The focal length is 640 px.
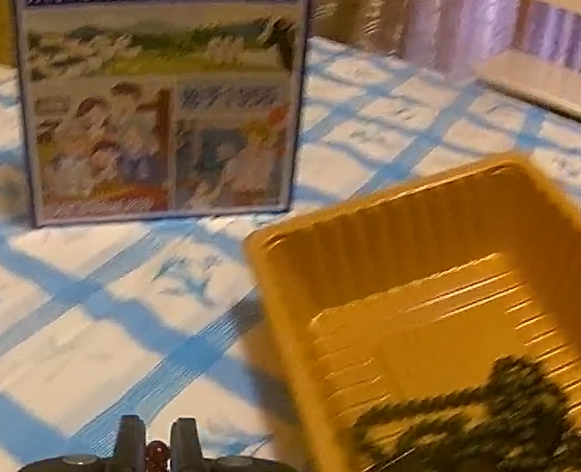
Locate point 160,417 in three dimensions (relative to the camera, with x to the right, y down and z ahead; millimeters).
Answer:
(-72, 103, 347)

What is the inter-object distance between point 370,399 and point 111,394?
0.15m

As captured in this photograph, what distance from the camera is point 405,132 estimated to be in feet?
2.46

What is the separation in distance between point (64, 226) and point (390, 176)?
0.32 metres

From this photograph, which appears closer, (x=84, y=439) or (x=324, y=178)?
(x=84, y=439)

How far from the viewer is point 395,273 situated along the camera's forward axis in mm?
444

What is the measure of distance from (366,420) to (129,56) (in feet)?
0.99

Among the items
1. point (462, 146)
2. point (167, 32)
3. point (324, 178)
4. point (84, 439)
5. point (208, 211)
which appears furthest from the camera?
point (462, 146)

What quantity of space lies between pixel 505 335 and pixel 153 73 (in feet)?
1.02

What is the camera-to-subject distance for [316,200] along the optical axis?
1.914 ft

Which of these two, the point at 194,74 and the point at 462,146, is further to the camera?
the point at 462,146

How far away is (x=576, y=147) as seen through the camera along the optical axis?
2.596ft

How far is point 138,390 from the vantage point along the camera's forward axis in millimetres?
361

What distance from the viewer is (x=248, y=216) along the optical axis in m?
0.55

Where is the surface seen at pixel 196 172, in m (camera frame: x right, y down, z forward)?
(-0.076, -0.052, 0.517)

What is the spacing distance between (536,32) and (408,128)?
104.9 centimetres

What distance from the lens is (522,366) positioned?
14.13 inches

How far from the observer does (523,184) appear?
421mm

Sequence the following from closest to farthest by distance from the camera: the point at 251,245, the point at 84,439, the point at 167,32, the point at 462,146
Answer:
the point at 84,439 → the point at 251,245 → the point at 167,32 → the point at 462,146

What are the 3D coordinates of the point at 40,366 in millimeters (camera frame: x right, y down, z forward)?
(-152, 80, 366)

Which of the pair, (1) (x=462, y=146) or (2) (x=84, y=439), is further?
(1) (x=462, y=146)

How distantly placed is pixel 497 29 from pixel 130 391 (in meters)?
1.57

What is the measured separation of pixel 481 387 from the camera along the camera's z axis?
14.09 inches
